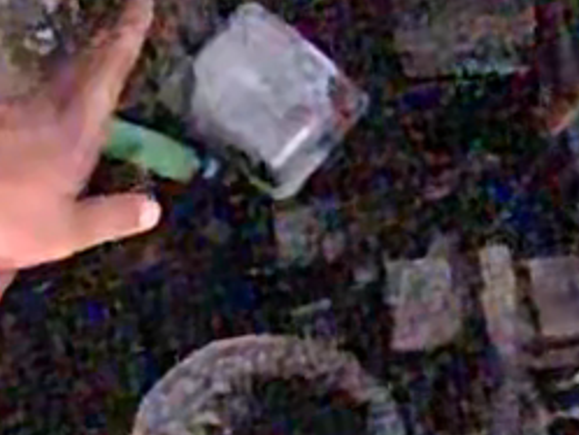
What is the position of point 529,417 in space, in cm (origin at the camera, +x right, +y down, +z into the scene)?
(10.7, 8.9, 69.1)

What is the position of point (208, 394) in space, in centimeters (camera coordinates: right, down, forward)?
(-3.8, 8.3, 72.5)

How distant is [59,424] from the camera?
73.1 centimetres

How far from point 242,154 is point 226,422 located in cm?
13.7

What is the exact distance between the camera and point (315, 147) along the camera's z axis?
76.9 centimetres

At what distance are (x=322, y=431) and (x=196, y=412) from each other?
60mm

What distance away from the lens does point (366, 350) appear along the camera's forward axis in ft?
2.350

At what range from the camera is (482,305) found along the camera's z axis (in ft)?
2.314

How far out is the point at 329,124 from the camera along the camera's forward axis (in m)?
0.769

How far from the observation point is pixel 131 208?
0.672 metres

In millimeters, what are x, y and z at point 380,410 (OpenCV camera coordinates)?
(42, 89, 711)

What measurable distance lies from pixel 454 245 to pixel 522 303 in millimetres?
42

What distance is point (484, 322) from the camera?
0.704m

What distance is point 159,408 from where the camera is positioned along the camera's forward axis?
0.725m

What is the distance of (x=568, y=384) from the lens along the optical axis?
2.257 ft

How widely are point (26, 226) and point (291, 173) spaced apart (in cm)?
19.1
